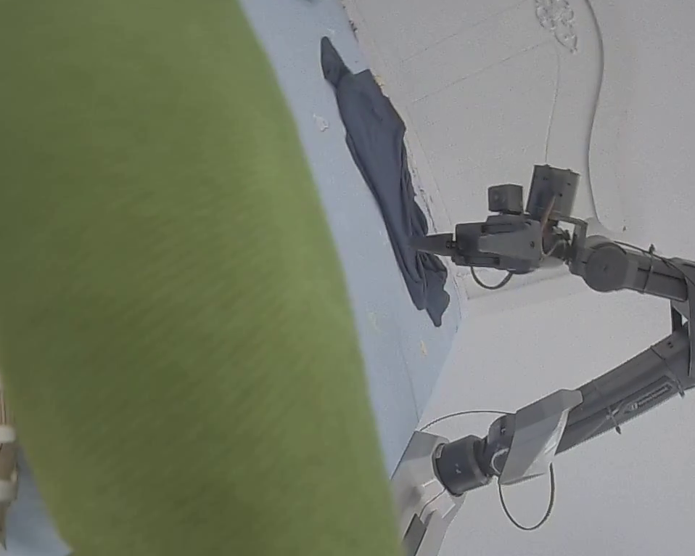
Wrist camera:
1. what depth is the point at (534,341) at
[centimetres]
about 112.3 centimetres
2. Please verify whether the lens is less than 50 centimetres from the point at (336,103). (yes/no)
no
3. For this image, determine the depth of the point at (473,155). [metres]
about 1.074 metres
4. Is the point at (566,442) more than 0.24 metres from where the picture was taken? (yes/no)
yes
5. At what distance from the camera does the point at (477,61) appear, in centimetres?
about 99.2 centimetres
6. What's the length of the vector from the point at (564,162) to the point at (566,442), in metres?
about 0.787 metres
